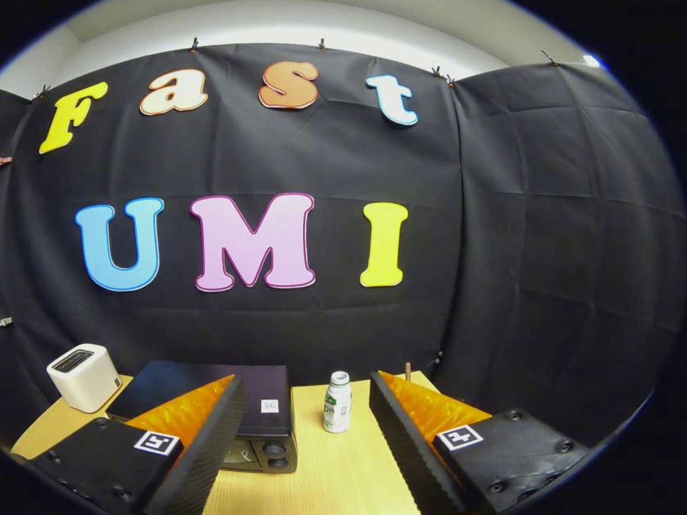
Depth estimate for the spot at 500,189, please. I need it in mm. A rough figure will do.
848 millimeters

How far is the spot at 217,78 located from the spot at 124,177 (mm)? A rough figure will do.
477 millimeters

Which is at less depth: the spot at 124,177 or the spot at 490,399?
the spot at 124,177

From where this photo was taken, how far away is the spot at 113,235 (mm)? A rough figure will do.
579 millimeters

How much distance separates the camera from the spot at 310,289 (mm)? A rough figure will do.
809 millimeters

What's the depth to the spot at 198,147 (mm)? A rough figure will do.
641 millimeters

